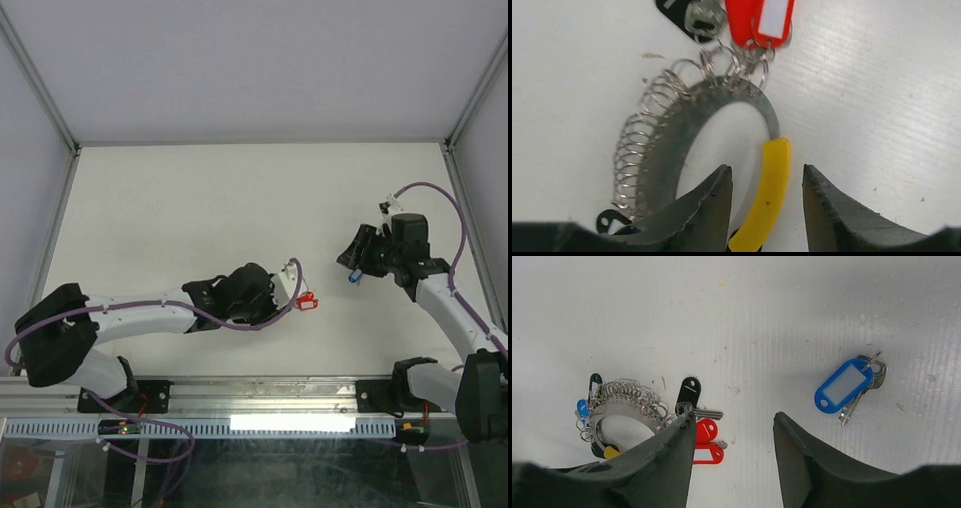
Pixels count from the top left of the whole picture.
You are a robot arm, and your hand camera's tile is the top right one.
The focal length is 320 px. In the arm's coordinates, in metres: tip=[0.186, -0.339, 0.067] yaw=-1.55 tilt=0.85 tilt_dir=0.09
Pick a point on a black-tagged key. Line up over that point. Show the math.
Black-tagged key: pixel (676, 0)
Spot straight below the gripper: (776, 160)
Error right in the image: about -0.063 m
Error up in the image: about 0.100 m
Image right, in the arm's axes = (cos(yaw), sin(yaw)) = (cos(-1.55), sin(-1.55)) = (0.021, -1.000)
Image up, in the arm's axes = (-sin(yaw), cos(yaw)) = (1.000, 0.021)
Move = error right * image right + error up * image up = -0.063 * (0.021, -1.000) + 0.100 * (1.000, 0.021) = (0.099, 0.065) m
Target = tip + move = (0.186, -0.339) + (0.099, 0.065) = (0.285, -0.274) m
Length of the move = sqrt(0.099^2 + 0.065^2) = 0.118 m
Already lined up (within 0.02 m)? 0.118 >= 0.02, so no
